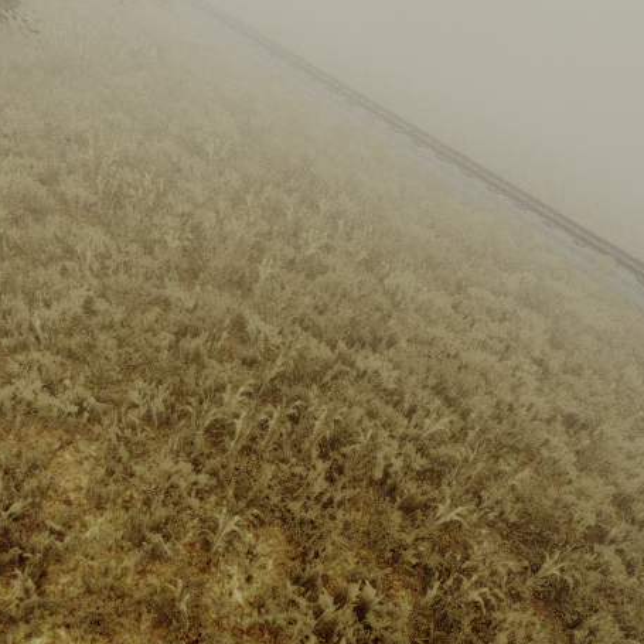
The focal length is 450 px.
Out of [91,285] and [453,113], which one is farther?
[453,113]

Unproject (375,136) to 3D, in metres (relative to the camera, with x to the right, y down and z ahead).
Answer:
(1.66, -5.78, 15.00)

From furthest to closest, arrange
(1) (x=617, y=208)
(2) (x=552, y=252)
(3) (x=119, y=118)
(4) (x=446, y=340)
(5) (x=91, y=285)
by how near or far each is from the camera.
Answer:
(1) (x=617, y=208)
(2) (x=552, y=252)
(3) (x=119, y=118)
(4) (x=446, y=340)
(5) (x=91, y=285)

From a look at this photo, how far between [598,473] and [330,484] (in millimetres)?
3952

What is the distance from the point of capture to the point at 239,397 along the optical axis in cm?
412

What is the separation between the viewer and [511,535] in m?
4.91

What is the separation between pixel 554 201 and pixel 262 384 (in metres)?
20.3

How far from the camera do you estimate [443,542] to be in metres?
4.46

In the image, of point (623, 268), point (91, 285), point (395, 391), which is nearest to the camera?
point (91, 285)

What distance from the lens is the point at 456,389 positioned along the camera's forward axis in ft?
19.1

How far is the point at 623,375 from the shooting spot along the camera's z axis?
29.4 ft

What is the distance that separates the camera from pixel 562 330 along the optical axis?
923 centimetres

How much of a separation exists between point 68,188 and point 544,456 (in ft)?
24.3

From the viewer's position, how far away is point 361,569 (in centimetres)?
358

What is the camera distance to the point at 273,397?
16.7 feet

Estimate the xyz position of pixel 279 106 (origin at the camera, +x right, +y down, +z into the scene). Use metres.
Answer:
(-1.36, -6.59, 14.64)

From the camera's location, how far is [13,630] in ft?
7.79

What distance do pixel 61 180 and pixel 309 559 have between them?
5.87m

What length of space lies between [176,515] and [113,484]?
0.59 m

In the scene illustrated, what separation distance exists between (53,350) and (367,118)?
52.0 feet

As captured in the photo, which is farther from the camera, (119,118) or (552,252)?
(552,252)

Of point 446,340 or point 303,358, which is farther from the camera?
point 446,340
